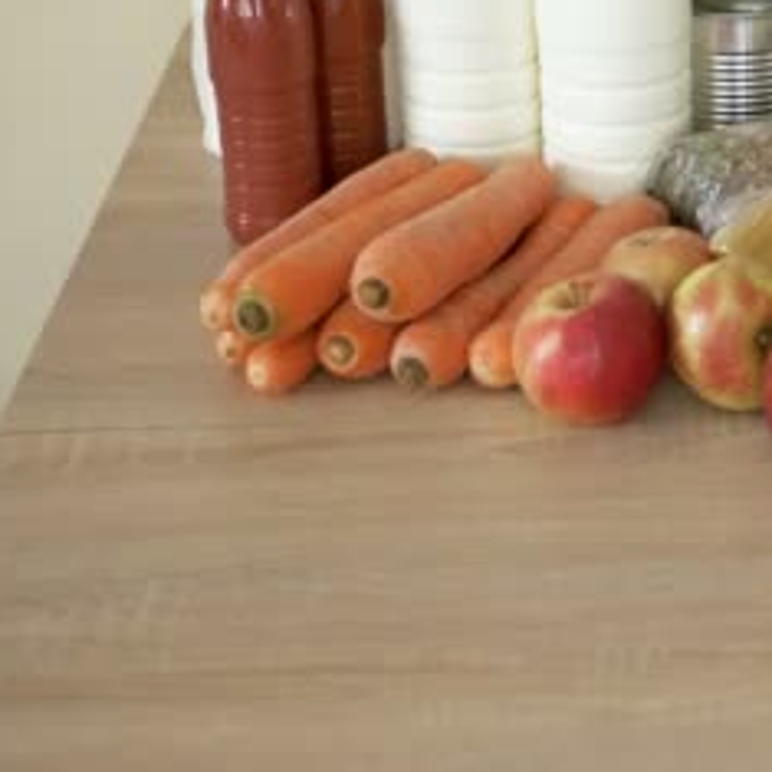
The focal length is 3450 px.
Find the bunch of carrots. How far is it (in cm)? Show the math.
Position in the image: (408, 274)
Edge pixels: (211, 330), (665, 208)
Apparent size = √((665 − 211)² + (330 − 208)²) = 470 px
Real size ≈ 25.0 cm
Distance = focal length × real size / apparent size = 3450 × 25.0 / 470 = 183.5 cm
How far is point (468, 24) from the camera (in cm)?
194.9
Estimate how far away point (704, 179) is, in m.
1.93
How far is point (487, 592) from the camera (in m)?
1.65
